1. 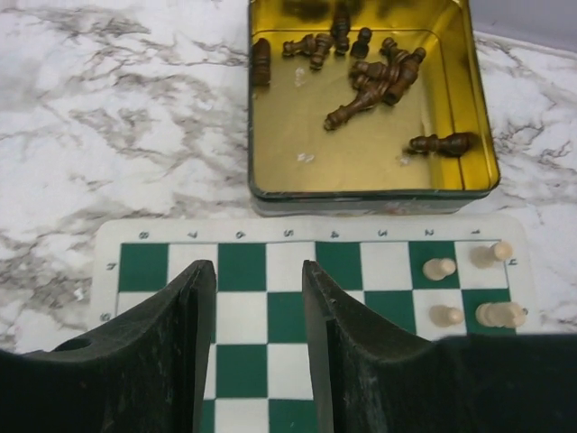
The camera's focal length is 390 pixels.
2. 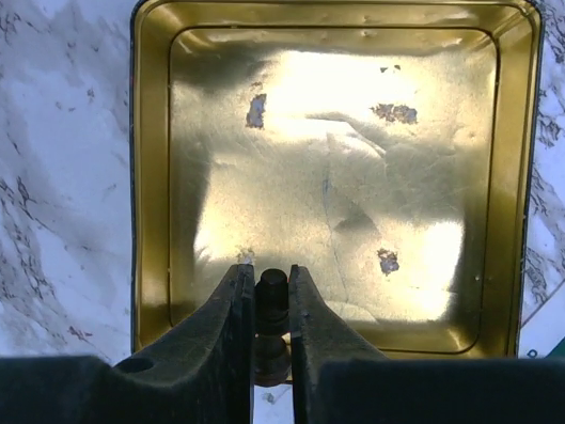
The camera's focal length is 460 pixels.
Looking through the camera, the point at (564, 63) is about 9.1 inches away.
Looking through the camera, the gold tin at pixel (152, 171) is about 8.8 inches away.
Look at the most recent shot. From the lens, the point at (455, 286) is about 9.6 inches away.
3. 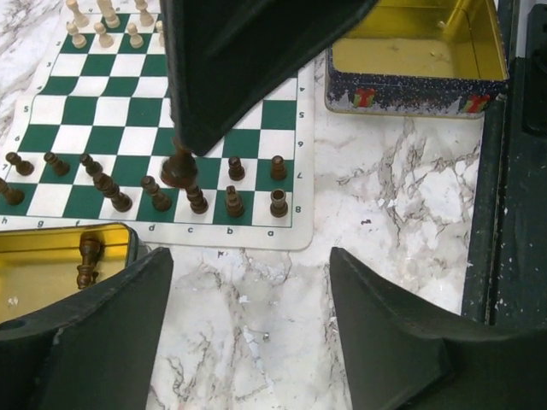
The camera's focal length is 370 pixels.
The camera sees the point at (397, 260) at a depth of 13.0 inches.
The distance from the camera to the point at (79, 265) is 13.0 inches.
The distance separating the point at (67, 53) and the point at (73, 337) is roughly 19.3 inches.
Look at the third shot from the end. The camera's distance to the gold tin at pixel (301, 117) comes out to 12.9 inches.
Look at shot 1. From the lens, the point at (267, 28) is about 13.5 inches away.
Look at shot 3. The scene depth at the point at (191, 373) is 11.5 inches.
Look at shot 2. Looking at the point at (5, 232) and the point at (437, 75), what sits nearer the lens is the point at (437, 75).
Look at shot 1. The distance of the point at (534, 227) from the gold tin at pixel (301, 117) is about 8.1 inches.
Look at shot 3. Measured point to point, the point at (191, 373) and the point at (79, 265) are 5.6 inches apart.
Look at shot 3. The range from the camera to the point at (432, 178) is 14.4 inches.
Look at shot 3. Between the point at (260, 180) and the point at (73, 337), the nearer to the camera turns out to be the point at (73, 337).
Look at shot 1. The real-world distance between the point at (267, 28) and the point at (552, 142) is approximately 10.3 inches.
